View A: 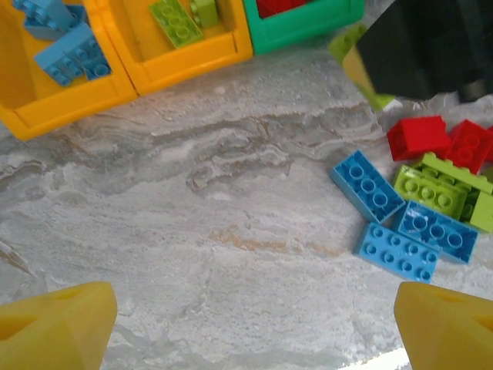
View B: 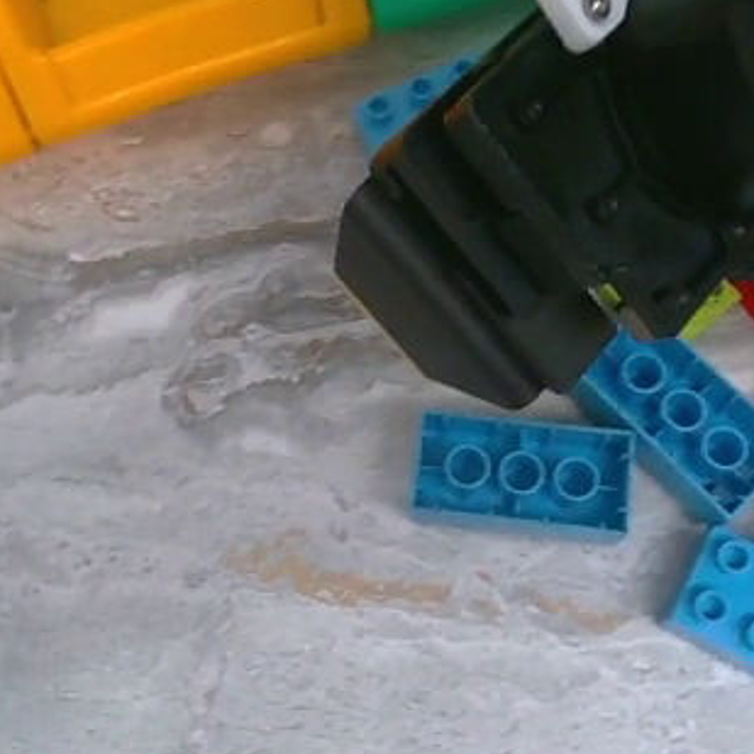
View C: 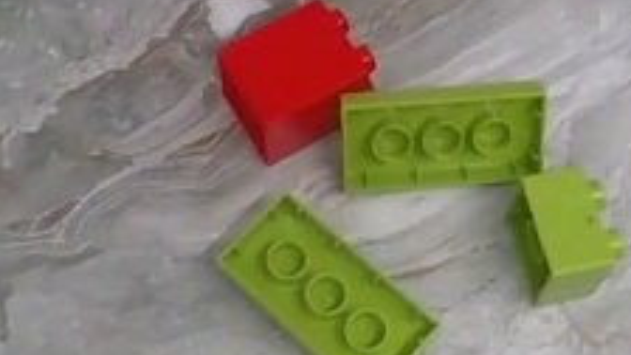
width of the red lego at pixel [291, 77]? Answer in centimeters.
4.6

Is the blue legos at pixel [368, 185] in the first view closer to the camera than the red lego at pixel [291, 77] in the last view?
yes

